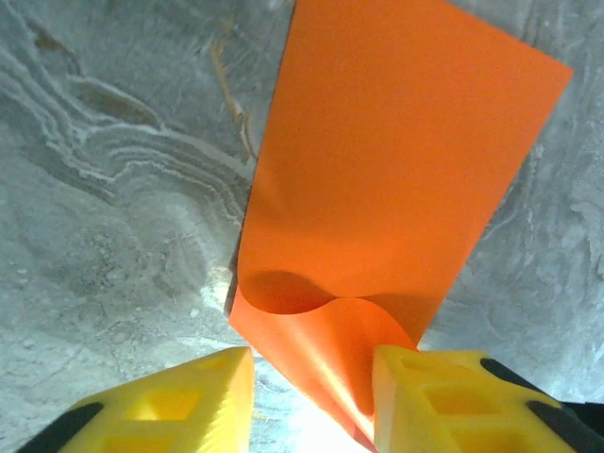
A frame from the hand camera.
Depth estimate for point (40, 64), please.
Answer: Roughly 0.063 m.
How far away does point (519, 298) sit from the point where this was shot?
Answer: Somewhere near 0.204 m.
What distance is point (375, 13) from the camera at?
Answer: Close to 0.087 m.
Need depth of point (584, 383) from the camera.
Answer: It's about 0.385 m away.
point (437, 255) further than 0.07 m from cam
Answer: Yes.
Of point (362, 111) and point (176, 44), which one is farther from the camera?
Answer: That's point (362, 111).
